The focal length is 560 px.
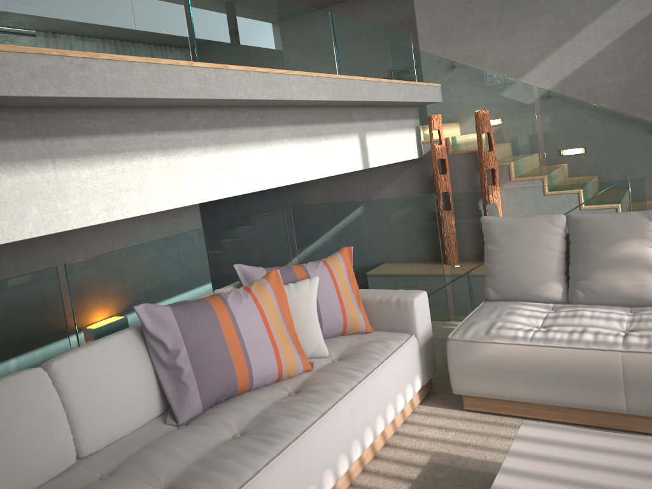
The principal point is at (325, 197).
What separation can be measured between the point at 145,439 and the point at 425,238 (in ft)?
8.66

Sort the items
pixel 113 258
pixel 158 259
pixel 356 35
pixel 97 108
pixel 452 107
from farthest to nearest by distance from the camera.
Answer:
1. pixel 452 107
2. pixel 356 35
3. pixel 158 259
4. pixel 113 258
5. pixel 97 108

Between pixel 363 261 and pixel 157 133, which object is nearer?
pixel 157 133

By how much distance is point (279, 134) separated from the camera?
13.4 ft

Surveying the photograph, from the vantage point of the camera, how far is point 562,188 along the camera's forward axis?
12.3 feet

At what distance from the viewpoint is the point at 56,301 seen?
10.1 ft

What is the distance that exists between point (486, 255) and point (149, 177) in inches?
78.4

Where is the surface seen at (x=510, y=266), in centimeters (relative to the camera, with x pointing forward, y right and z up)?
(324, 106, -40)

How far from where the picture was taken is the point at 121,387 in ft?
7.41

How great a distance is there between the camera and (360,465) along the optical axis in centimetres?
242

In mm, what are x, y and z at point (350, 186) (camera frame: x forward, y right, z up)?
(6926, 302, 136)

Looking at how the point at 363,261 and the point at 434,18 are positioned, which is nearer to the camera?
the point at 363,261

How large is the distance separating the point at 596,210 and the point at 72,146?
3.13 metres

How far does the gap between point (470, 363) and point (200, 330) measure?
132 cm

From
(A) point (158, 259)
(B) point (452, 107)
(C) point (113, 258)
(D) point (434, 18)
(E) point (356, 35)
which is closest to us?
(C) point (113, 258)

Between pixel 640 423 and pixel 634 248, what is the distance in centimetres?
90

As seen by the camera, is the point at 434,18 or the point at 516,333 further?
the point at 434,18

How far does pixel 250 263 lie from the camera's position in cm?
448

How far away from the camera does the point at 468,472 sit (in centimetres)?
234

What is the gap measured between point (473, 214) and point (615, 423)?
5.99 feet

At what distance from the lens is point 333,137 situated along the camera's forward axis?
15.5 feet

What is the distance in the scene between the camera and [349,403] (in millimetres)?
2325

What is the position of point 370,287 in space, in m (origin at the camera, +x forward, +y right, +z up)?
(4.61, 0.37, -0.74)
